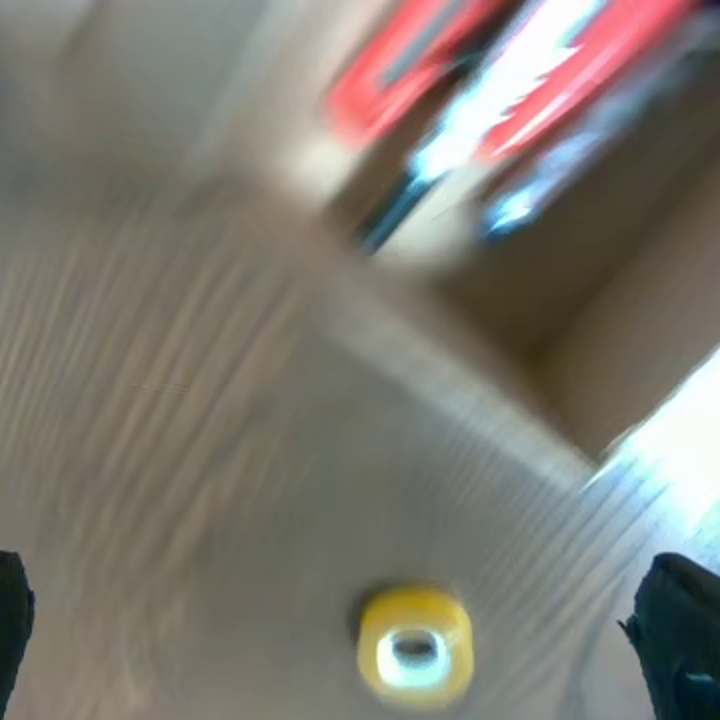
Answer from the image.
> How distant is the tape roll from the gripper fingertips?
The gap is 9.4 inches.
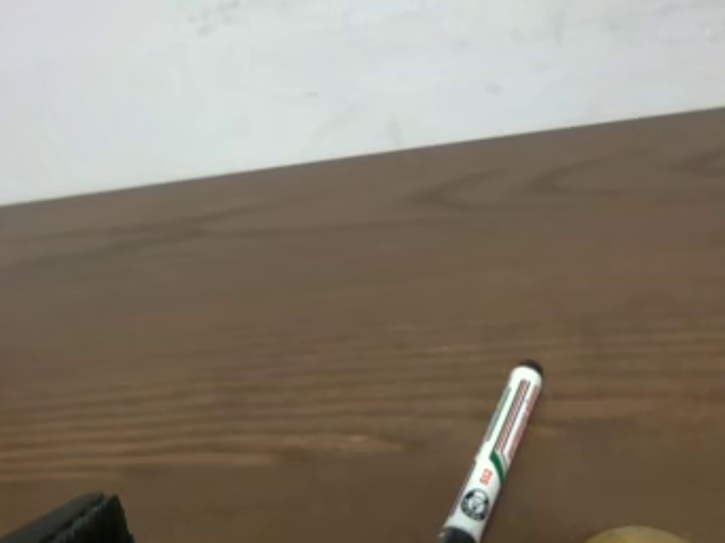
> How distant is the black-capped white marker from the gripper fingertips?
The gap is 6.8 inches.
